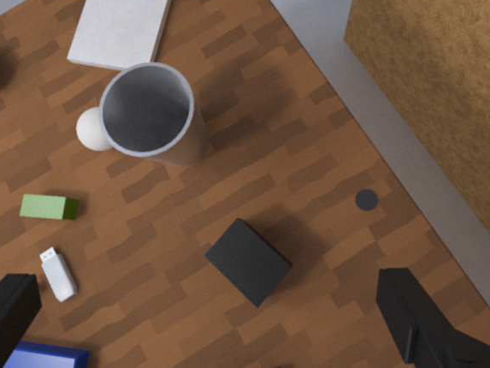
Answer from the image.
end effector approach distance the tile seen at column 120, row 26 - 13.6 inches
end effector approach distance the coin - 8.8 inches
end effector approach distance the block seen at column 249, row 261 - 6.6 inches
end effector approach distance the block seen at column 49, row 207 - 9.3 inches
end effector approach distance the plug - 8.5 inches
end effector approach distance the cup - 10.3 inches
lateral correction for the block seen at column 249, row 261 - right
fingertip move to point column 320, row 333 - right 3.1 inches / down 7.3 inches / forward 6.7 inches
